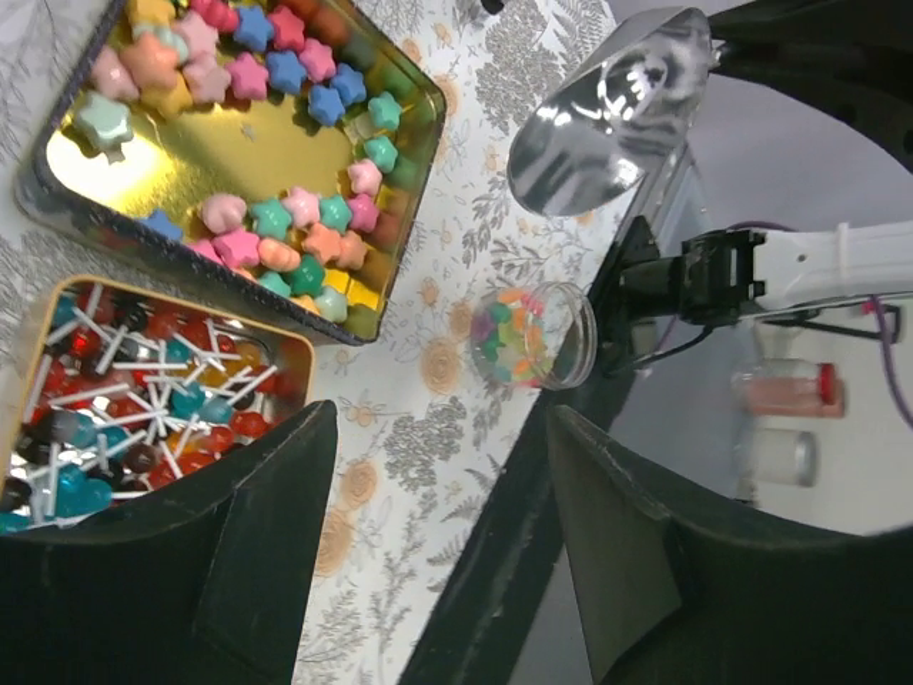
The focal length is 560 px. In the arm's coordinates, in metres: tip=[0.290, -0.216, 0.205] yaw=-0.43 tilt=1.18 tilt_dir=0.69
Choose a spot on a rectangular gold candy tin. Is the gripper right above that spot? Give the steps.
Rectangular gold candy tin: pixel (246, 149)
Going straight down, the gripper lands at: (190, 410)
Error right in the picture ≈ 0.028 m
Error up in the picture ≈ 0.143 m
Picture right, in the arm's axes = (cos(yaw), sin(yaw)) = (cos(-0.43), sin(-0.43)) = (0.909, -0.417)
Picture up, in the arm's axes = (-sin(yaw), cos(yaw)) = (0.417, 0.909)
Move = error right × picture right + error up × picture up = 0.028 × (0.909, -0.417) + 0.143 × (0.417, 0.909) = (0.085, 0.118) m
New position = tip + move = (0.290, -0.216) + (0.085, 0.118) = (0.375, -0.098) m
Length of the move = √(0.085² + 0.118²) = 0.145 m
Lined up (within 0.02 m)? 0.145 ≥ 0.02, so no
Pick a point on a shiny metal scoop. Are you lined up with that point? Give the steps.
Shiny metal scoop: pixel (625, 107)
Going straight down, the gripper lands at: (190, 410)
Error right in the picture ≈ 0.098 m
Error up in the picture ≈ 0.123 m
Picture right, in the arm's axes = (cos(yaw), sin(yaw)) = (cos(-0.43), sin(-0.43)) = (0.909, -0.417)
Picture up, in the arm's axes = (-sin(yaw), cos(yaw)) = (0.417, 0.909)
Move = error right × picture right + error up × picture up = 0.098 × (0.909, -0.417) + 0.123 × (0.417, 0.909) = (0.140, 0.071) m
New position = tip + move = (0.290, -0.216) + (0.140, 0.071) = (0.430, -0.145) m
Length of the move = √(0.140² + 0.071²) = 0.157 m
Lined up (within 0.02 m)? 0.157 ≥ 0.02, so no
